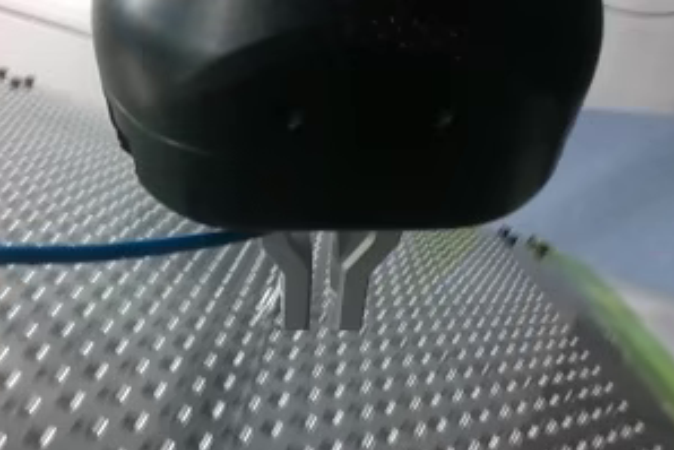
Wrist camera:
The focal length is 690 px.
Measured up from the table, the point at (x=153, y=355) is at 0.0 centimeters.
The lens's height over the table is 11.3 centimeters.
